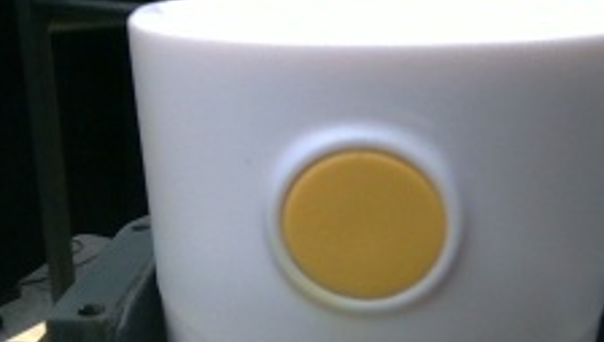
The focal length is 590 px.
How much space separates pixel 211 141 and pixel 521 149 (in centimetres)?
3.0

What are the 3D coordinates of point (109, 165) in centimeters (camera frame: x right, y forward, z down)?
(-54.4, 167.3, -1.3)

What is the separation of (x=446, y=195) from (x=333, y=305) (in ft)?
0.055

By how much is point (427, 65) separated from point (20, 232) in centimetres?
171.1

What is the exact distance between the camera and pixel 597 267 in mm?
67

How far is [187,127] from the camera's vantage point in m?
0.061

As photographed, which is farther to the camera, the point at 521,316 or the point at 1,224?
the point at 1,224

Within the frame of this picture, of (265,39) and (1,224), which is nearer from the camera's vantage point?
(265,39)

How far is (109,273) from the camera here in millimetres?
82

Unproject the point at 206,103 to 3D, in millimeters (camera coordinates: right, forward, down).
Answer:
(-9, 58, -7)

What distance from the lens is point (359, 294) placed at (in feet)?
0.196

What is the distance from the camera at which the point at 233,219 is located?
0.201 feet

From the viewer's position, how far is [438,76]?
52 mm

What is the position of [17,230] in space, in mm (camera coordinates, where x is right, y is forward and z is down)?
(-754, 1559, 159)

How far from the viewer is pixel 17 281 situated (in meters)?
1.592

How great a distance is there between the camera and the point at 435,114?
0.174 ft

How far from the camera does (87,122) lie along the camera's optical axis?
1611 millimetres

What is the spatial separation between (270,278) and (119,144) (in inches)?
67.03

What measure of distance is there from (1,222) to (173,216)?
1638mm

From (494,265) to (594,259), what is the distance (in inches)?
0.62

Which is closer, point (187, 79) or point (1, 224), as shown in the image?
point (187, 79)
